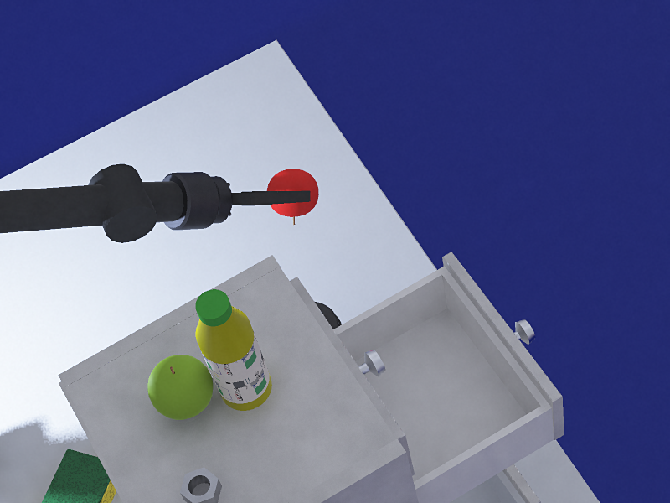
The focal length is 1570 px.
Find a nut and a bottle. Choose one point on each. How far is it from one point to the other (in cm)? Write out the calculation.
Nut: pixel (197, 479), depth ≈ 143.9 cm
Bottle: pixel (231, 352), depth ≈ 139.0 cm
Gap in the image plane ≈ 12.5 cm
Depth gap = 143.9 - 139.0 = 4.9 cm
Straight-line distance = √(gap in the image plane² + depth gap²) = √(12.5² + 4.9²) = 13.4 cm
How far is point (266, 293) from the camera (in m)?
1.55
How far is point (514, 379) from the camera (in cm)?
164.4
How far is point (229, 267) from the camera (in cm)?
225.2
